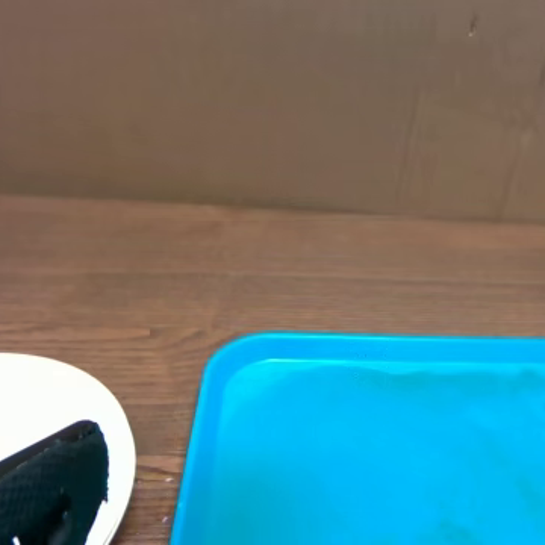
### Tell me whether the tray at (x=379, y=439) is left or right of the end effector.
right

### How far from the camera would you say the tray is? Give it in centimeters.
around 31 cm

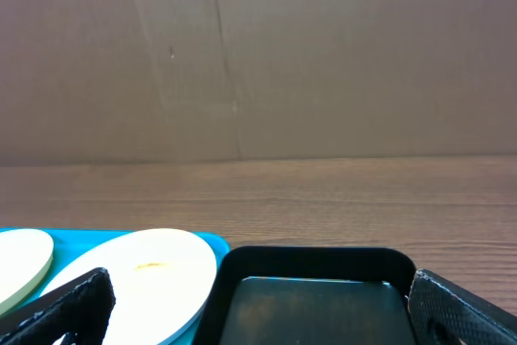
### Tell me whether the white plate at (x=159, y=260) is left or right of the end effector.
left

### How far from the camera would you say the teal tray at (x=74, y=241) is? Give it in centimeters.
around 44 cm

